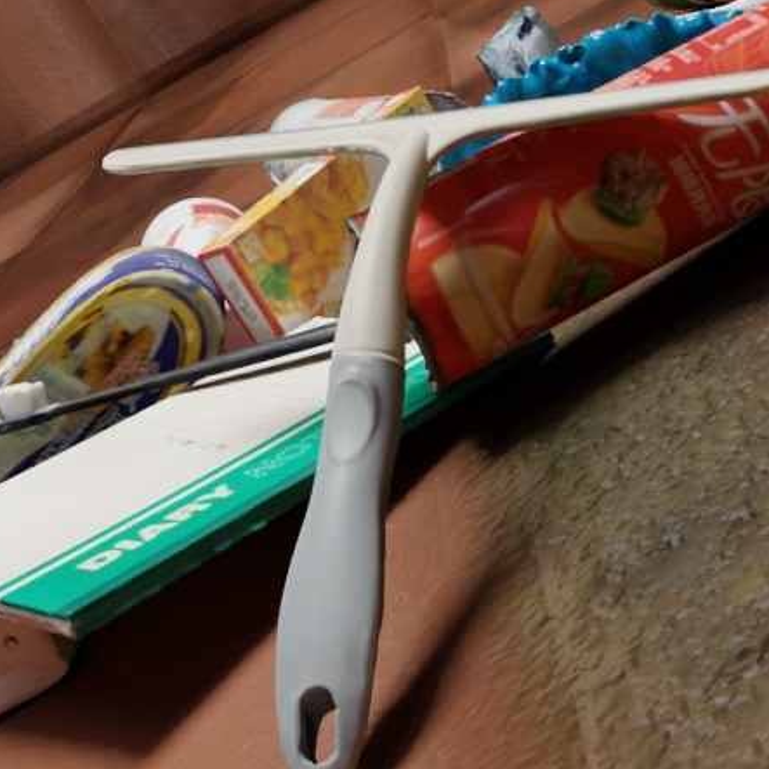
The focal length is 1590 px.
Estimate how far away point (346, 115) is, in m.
0.896
